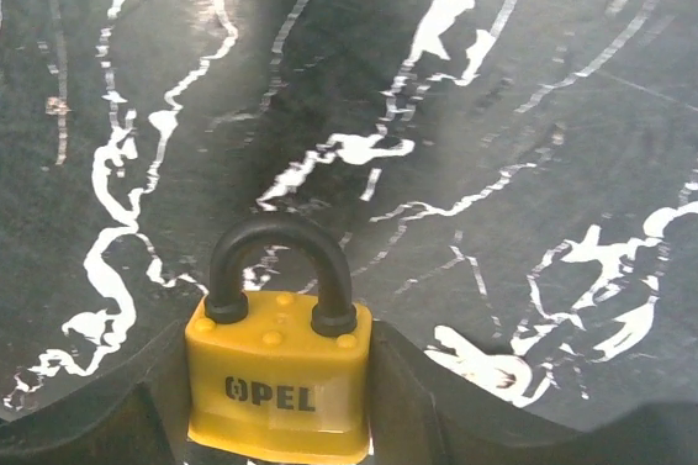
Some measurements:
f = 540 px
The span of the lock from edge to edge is 4 cm.
